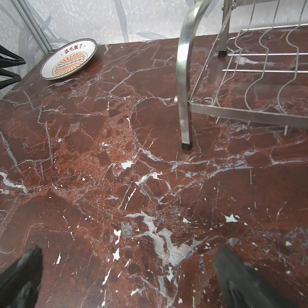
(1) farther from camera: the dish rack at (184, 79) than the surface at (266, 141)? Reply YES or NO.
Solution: NO.
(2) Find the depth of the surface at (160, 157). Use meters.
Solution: Roughly 0.28 meters from the viewpoint.
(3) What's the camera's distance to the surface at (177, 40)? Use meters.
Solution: 0.46 meters or so.
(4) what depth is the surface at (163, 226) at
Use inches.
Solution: That's 9 inches.
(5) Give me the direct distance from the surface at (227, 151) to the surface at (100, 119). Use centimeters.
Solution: Close to 24 centimeters.
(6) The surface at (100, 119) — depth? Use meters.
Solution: Its depth is about 0.36 meters.
